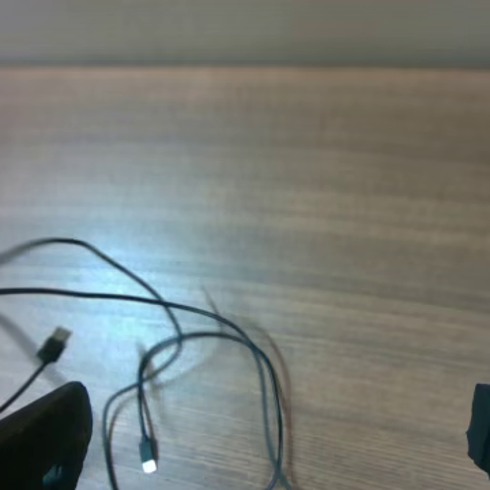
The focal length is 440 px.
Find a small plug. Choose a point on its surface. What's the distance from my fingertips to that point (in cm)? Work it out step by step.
Where the fingertips would meet: pixel (286, 406), depth: about 9.5 cm
Small plug: pixel (51, 351), depth: about 40.6 cm
Forward = object depth - fingertip depth = 40.6 - 9.5 = 31.1 cm
Right of the fingertips: about -21.8 cm
Down from the fingertips: about 6.5 cm
Straight-line distance = sqrt(forward^2 + right^2 + down^2) = sqrt(31.1^2 + (-21.8)^2 + 6.5^2) = 38.5 cm
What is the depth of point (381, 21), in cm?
39.8
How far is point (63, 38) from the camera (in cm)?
48.7
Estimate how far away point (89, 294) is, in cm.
41.6
